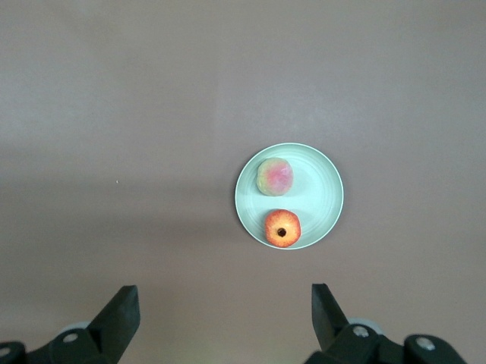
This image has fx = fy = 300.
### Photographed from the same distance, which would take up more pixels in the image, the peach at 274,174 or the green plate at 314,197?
the green plate

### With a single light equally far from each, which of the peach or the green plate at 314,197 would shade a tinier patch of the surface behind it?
the peach

